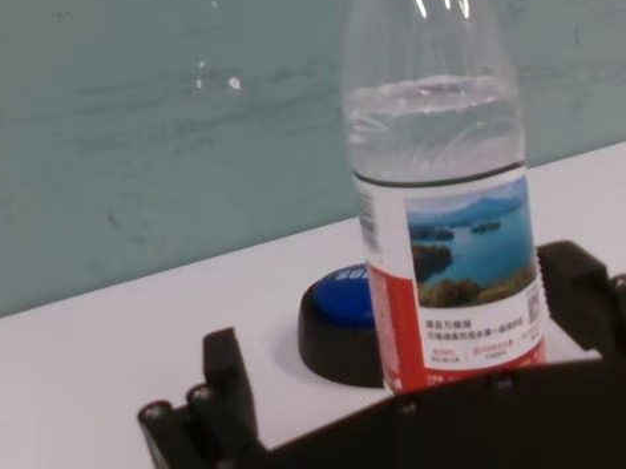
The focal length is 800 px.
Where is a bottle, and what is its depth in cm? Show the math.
Pixel: (432, 116)
Opposite edges: (347, 142), (521, 118)
Apparent span = √((521 - 347)² + (142 - 118)²) = 176 px
Real span ≈ 6.0 cm
Depth = focal length × real span / apparent span = 800 × 6.0 / 176 = 27.3 cm
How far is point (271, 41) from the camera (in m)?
0.57
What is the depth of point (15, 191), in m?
0.54
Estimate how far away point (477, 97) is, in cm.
27.0
